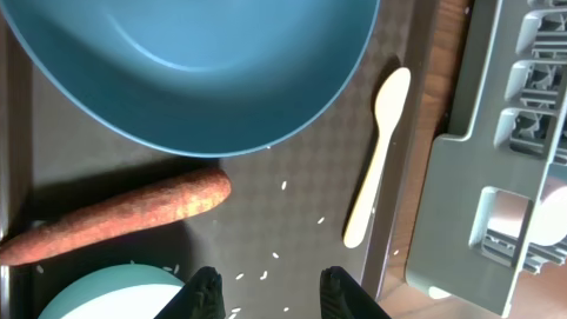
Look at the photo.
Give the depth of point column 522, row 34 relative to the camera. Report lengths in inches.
About 12.6in.
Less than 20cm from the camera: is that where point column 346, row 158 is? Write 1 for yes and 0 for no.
0
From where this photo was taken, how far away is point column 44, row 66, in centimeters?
About 14.9cm from the camera.
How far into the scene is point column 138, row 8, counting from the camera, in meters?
0.205m or so.
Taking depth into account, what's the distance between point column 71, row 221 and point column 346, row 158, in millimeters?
That's roughly 209mm.
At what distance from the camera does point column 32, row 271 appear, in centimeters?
Point column 32, row 271 sits about 21.0cm away.
